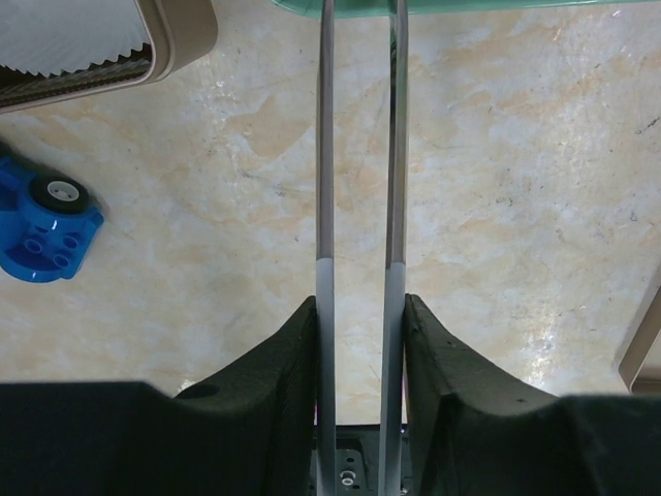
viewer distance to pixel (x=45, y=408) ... 3 cm.
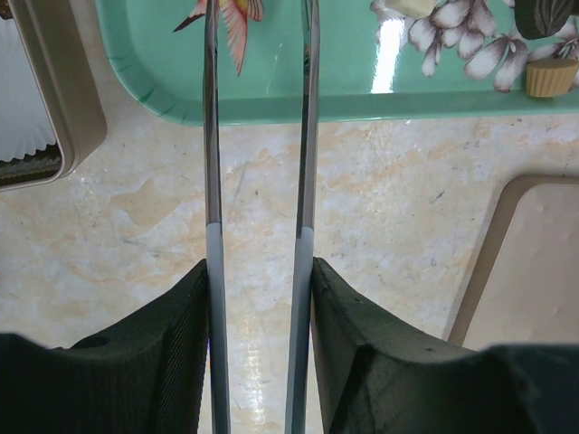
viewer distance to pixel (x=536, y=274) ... 31 cm.
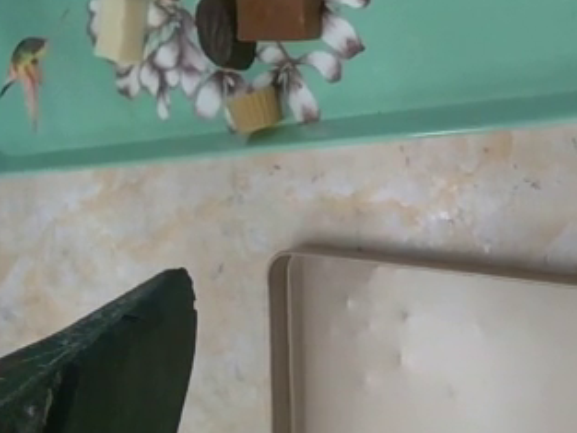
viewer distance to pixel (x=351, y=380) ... 36 cm.
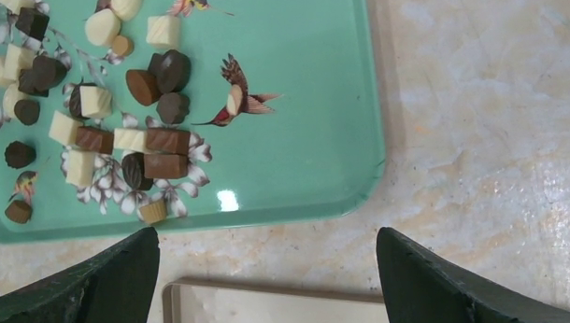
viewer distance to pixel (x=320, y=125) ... 31 cm.
